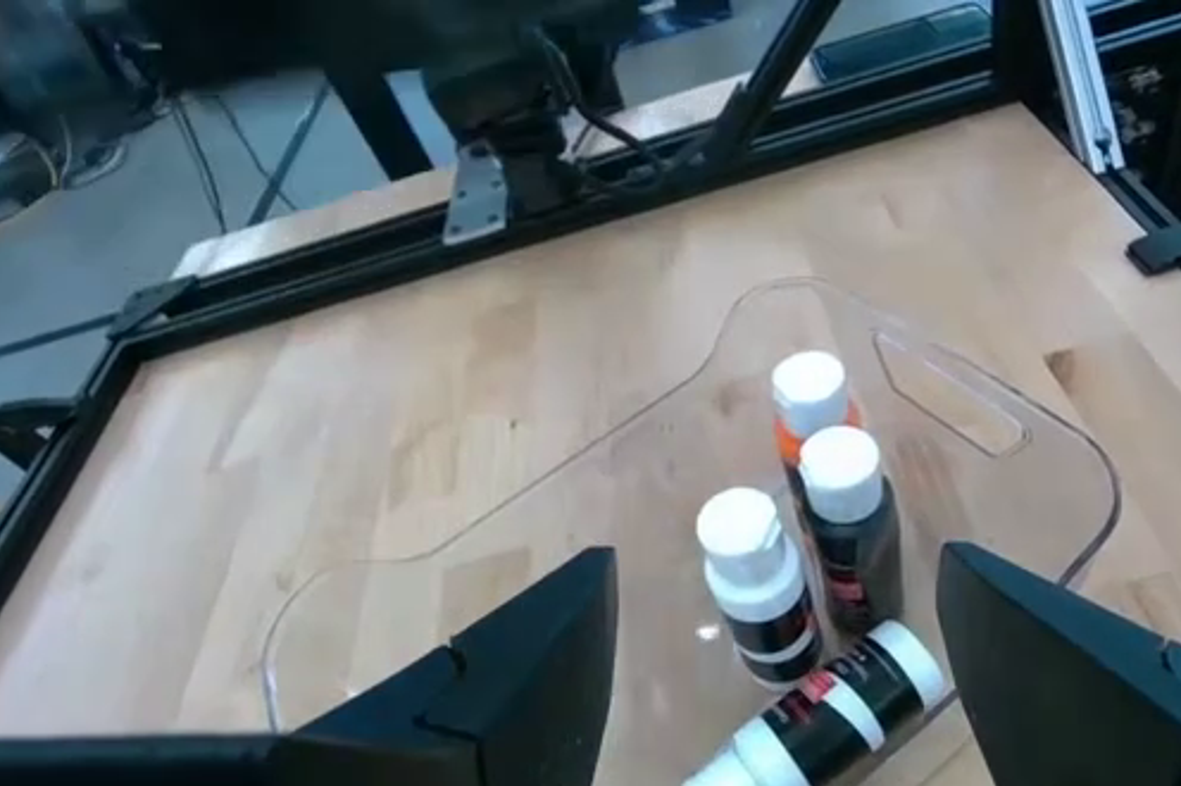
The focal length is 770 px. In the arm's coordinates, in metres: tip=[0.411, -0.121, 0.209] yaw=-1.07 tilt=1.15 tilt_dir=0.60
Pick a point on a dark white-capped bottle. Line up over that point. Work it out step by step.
Dark white-capped bottle: at (755, 560)
Spot straight below the gripper: below the image
Offset right in the image ~ -0.017 m
Offset up in the image ~ 0.075 m
Image right, in the arm's axes = (cos(yaw), sin(yaw)) = (cos(-1.07), sin(-1.07)) = (0.480, -0.877)
Image up, in the arm's axes = (-sin(yaw), cos(yaw)) = (0.877, 0.480)
Move = offset right * image right + offset up * image up = -0.017 * (0.480, -0.877) + 0.075 * (0.877, 0.480) = (0.058, 0.051) m
New position = tip + move = (0.411, -0.121) + (0.058, 0.051) = (0.469, -0.070) m
Length of the move = sqrt(0.058**2 + 0.051**2) = 0.077 m
Already lined up (within 0.02 m)? 0.077 >= 0.02, so no
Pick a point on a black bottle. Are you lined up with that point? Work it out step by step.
Black bottle: at (851, 498)
Spot straight below the gripper: below the image
Offset right in the image ~ 0.015 m
Offset up in the image ~ 0.090 m
Image right, in the arm's axes = (cos(yaw), sin(yaw)) = (cos(-1.07), sin(-1.07)) = (0.480, -0.877)
Image up, in the arm's axes = (-sin(yaw), cos(yaw)) = (0.877, 0.480)
Move = offset right * image right + offset up * image up = 0.015 * (0.480, -0.877) + 0.090 * (0.877, 0.480) = (0.086, 0.030) m
New position = tip + move = (0.411, -0.121) + (0.086, 0.030) = (0.497, -0.091) m
Length of the move = sqrt(0.086**2 + 0.030**2) = 0.091 m
Lined up (within 0.02 m)? 0.091 >= 0.02, so no
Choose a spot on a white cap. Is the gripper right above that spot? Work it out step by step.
White cap: at (841, 451)
Spot straight below the gripper: below the image
Offset right in the image ~ 0.014 m
Offset up in the image ~ 0.101 m
Image right, in the arm's axes = (cos(yaw), sin(yaw)) = (cos(-1.07), sin(-1.07)) = (0.480, -0.877)
Image up, in the arm's axes = (-sin(yaw), cos(yaw)) = (0.877, 0.480)
Move = offset right * image right + offset up * image up = 0.014 * (0.480, -0.877) + 0.101 * (0.877, 0.480) = (0.095, 0.036) m
New position = tip + move = (0.411, -0.121) + (0.095, 0.036) = (0.506, -0.085) m
Length of the move = sqrt(0.095**2 + 0.036**2) = 0.102 m
Lined up (within 0.02 m)? 0.102 >= 0.02, so no
